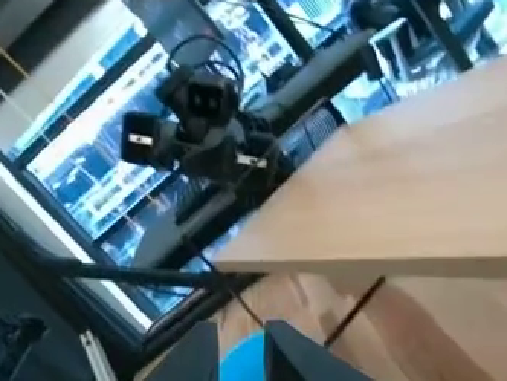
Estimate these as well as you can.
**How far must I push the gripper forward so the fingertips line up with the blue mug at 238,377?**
24.5 centimetres

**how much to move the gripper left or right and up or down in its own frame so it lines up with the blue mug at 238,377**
2.1 centimetres right, 17.5 centimetres down

